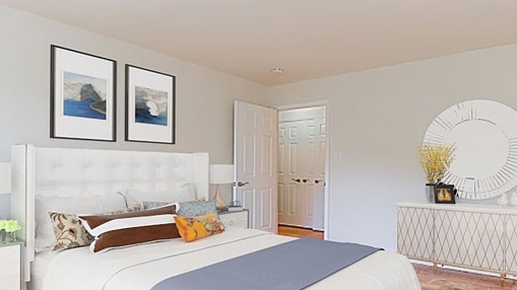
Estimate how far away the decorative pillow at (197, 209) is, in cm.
340.0
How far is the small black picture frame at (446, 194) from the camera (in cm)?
399.4
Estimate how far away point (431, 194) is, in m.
4.102
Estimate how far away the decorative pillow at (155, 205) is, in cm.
344.3
